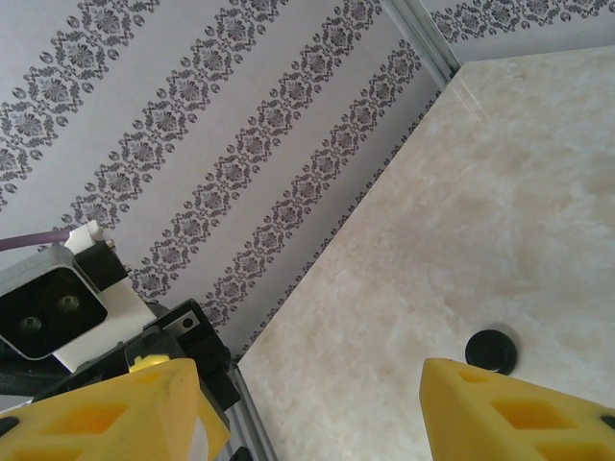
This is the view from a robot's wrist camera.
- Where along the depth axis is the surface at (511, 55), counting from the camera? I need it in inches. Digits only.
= 24.5
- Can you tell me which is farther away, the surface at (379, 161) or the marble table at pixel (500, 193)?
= surface at (379, 161)
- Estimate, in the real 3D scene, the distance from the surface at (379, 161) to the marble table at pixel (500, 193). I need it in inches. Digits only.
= 12.5
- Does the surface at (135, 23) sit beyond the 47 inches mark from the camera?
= no
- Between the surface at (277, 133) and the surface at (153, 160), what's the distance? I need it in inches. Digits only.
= 8.4
